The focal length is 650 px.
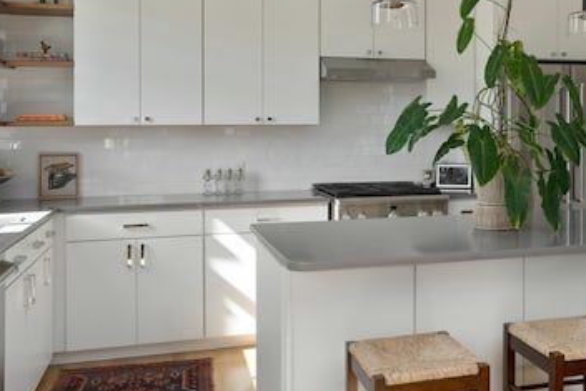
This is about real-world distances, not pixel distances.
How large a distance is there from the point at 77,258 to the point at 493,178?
8.23 ft

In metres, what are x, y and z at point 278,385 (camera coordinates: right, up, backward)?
(-0.04, -0.68, -2.42)

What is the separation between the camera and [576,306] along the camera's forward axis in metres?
2.52

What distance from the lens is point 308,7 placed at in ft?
14.2

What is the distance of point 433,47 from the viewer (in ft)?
14.9

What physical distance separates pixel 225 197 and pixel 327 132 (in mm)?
916

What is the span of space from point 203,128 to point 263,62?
677 mm

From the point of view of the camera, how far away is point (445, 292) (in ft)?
7.98

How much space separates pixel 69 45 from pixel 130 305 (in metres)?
1.74

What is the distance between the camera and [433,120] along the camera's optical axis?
8.33ft

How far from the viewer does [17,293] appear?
299cm

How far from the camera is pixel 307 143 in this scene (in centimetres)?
477

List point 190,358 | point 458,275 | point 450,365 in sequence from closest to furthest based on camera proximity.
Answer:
point 450,365
point 458,275
point 190,358

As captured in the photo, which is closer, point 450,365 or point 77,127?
point 450,365

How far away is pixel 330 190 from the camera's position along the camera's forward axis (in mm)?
4427

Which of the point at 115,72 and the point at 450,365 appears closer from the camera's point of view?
the point at 450,365

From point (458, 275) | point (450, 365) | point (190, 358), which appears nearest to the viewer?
point (450, 365)

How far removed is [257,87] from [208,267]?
1.21m

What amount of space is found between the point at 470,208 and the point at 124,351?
240 cm

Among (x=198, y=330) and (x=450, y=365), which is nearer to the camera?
(x=450, y=365)

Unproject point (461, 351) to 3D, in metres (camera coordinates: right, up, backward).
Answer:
(0.55, -0.51, -2.11)

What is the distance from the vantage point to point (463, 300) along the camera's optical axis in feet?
8.03

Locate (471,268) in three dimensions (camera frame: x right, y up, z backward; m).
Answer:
(0.69, -0.28, -2.45)
